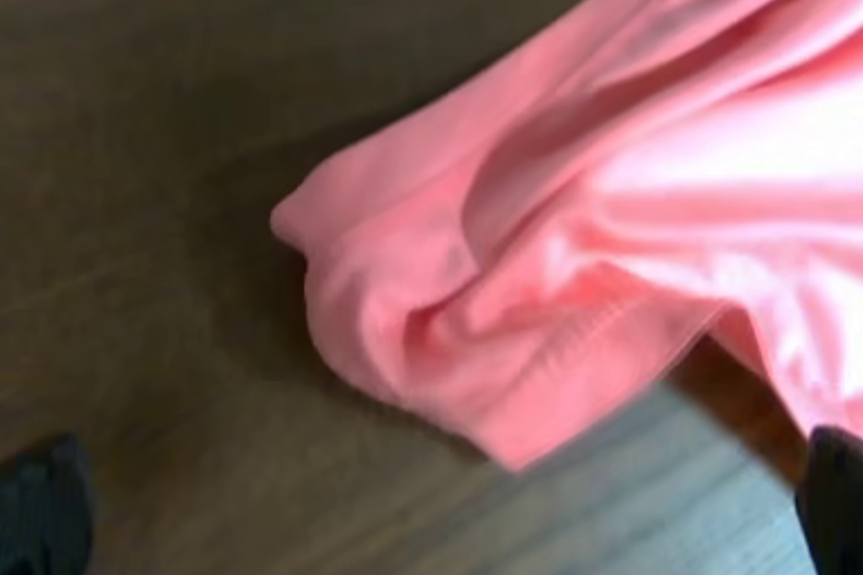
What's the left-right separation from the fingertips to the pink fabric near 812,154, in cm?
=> Maybe 11 cm to the right.
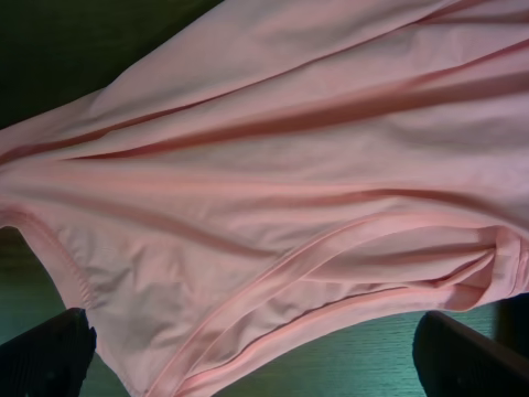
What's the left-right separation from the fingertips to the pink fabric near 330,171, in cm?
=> Maybe 6 cm to the right.
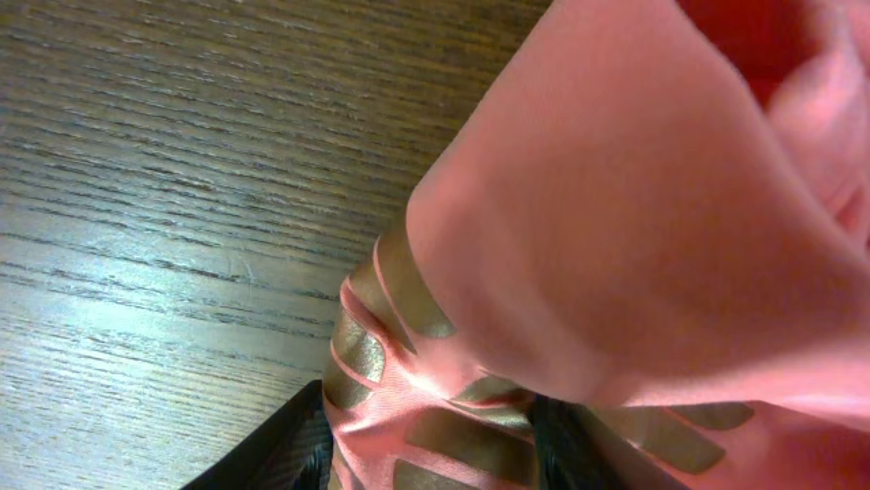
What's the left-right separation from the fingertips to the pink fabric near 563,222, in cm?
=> Maybe 2 cm to the right.
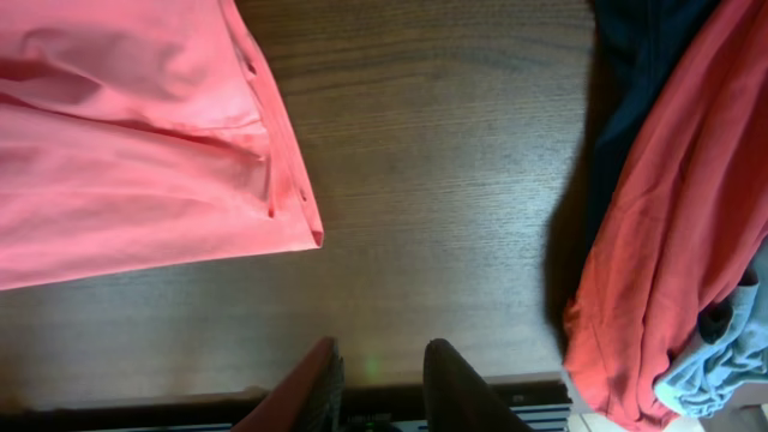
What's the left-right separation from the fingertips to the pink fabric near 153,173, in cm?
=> Maybe 15 cm to the left.
